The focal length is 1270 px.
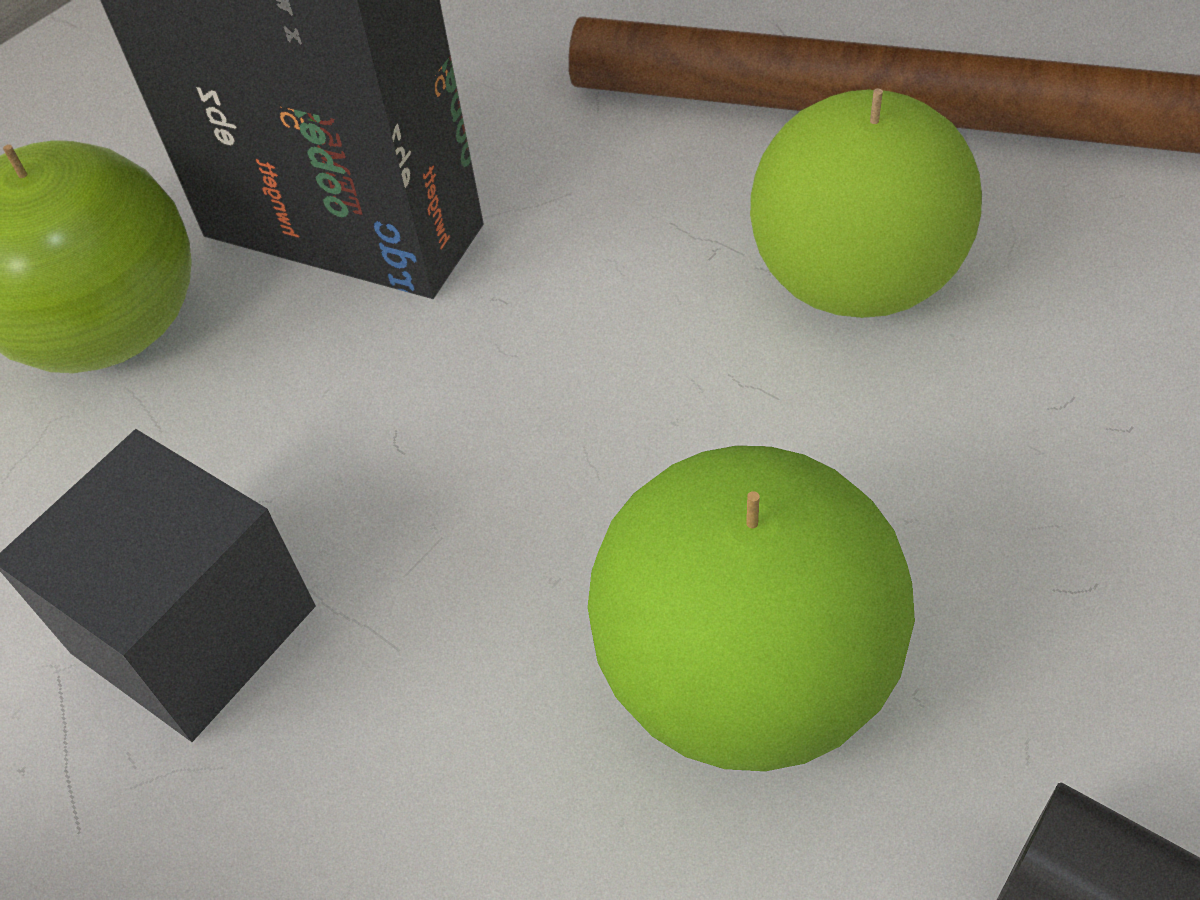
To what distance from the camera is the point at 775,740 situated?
0.889 feet

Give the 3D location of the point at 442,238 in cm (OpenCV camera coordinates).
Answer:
(-5.1, -6.8, 40.8)

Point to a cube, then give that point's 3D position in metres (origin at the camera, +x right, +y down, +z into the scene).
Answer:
(161, 581), at (-0.104, 0.031, 0.300)

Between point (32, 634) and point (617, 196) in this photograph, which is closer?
point (32, 634)

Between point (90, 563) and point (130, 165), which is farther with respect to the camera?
point (130, 165)

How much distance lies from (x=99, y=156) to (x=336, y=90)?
79mm

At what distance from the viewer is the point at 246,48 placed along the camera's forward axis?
1.171ft

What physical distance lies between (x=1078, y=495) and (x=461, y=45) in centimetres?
29.3

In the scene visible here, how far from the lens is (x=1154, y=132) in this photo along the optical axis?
41.8 centimetres

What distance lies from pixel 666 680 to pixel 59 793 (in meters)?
0.163

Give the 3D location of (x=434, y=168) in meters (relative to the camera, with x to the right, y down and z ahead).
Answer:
(-0.051, -0.086, 0.390)

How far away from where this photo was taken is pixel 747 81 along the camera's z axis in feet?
1.459

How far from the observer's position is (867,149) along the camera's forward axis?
0.352 meters

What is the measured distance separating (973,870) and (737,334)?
6.86 inches

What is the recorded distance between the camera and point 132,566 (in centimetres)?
30.3

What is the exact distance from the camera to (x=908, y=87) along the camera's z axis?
0.431 m

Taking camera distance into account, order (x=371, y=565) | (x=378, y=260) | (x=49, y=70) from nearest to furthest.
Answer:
(x=371, y=565) → (x=378, y=260) → (x=49, y=70)

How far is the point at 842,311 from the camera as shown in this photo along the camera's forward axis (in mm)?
377
